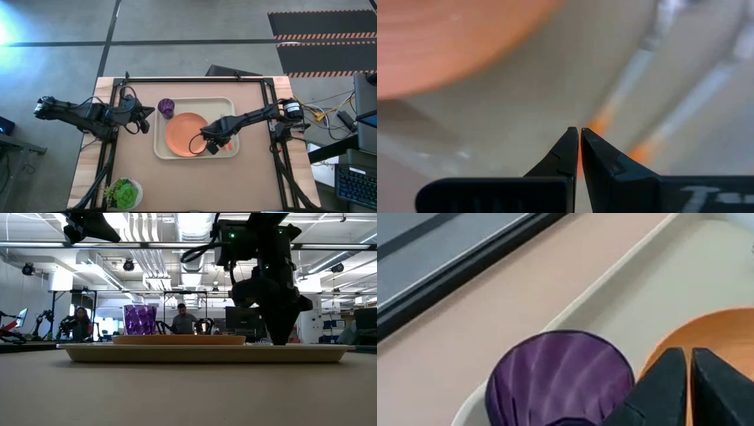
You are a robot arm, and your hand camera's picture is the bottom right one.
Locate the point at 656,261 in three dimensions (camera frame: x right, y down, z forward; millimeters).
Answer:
(117, -75, 539)

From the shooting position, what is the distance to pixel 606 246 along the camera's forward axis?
0.562 m

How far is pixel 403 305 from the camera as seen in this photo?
479 mm

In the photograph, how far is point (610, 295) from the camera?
490 mm

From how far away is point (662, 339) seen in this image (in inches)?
16.22

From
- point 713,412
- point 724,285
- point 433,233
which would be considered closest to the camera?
point 713,412

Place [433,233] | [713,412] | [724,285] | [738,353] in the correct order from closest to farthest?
[713,412] < [738,353] < [724,285] < [433,233]

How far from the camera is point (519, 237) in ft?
1.865

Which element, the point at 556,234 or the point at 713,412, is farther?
the point at 556,234

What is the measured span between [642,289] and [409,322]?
0.254 meters

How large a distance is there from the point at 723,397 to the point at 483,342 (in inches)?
15.94

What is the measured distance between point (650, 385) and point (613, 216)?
551mm

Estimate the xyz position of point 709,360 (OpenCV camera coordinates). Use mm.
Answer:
(32, 9, 92)

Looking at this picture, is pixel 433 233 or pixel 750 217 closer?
pixel 750 217

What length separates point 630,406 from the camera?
2.87 inches

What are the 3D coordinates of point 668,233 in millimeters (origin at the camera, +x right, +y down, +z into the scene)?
(140, -117, 567)

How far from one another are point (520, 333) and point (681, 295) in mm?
191

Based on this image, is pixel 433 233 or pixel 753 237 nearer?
pixel 753 237

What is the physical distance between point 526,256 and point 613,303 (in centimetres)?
13.0

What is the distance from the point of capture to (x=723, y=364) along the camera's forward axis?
9.0cm

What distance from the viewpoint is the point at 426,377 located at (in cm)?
44.2

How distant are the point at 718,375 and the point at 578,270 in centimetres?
45.2

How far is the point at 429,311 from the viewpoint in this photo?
0.490m
